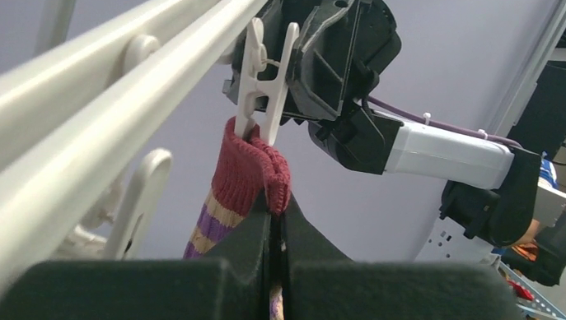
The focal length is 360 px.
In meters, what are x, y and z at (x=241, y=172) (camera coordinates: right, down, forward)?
(-0.016, 0.005, 0.136)

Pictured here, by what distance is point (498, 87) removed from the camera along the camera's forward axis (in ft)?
2.629

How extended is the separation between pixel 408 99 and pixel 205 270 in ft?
2.632

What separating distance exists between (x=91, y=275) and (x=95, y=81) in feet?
0.201

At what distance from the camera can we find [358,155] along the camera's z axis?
1.149ft

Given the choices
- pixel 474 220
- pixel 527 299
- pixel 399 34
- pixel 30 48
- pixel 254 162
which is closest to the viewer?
pixel 254 162

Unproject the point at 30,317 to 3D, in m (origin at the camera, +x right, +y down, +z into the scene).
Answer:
(-0.022, 0.014, 0.031)

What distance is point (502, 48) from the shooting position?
775 millimetres

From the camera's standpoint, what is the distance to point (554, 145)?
0.895m

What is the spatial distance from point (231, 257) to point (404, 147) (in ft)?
1.070

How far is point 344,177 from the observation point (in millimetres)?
802

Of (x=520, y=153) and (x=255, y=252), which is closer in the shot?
(x=255, y=252)

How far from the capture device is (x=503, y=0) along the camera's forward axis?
29.18 inches

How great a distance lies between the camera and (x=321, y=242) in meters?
0.090

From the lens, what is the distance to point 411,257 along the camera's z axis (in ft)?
2.957

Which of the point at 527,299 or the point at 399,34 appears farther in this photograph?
the point at 527,299

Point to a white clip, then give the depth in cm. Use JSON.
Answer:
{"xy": [266, 80], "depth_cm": 16.6}

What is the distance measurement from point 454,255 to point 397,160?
197 millimetres
